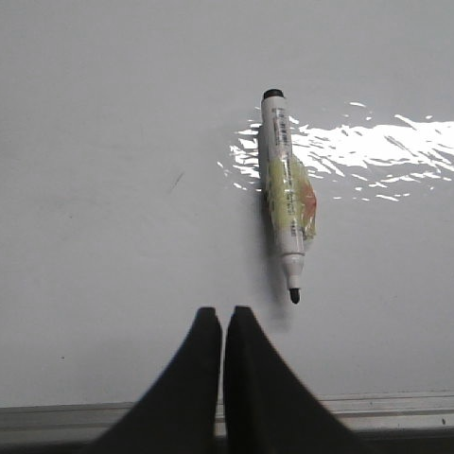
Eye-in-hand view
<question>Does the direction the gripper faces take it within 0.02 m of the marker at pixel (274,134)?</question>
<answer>no</answer>
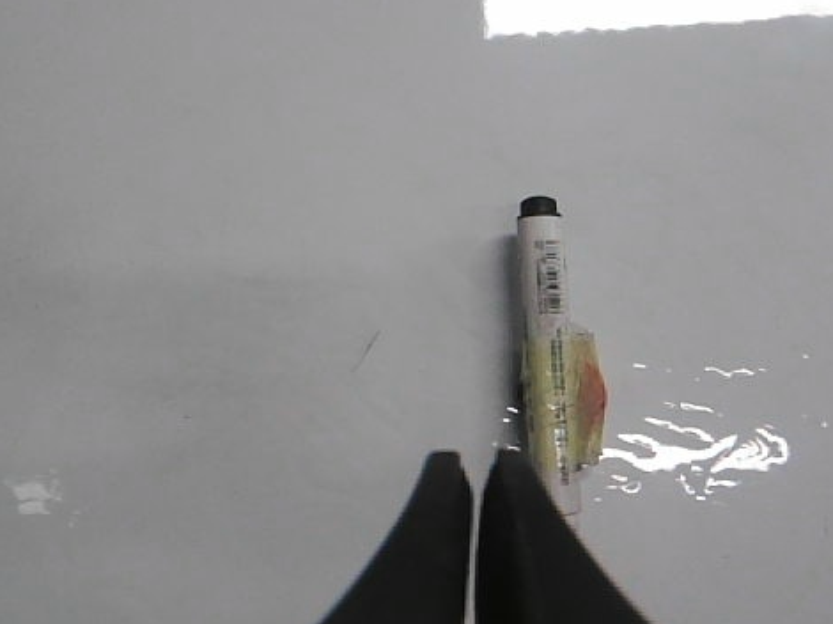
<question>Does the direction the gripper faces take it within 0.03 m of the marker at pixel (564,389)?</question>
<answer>no</answer>
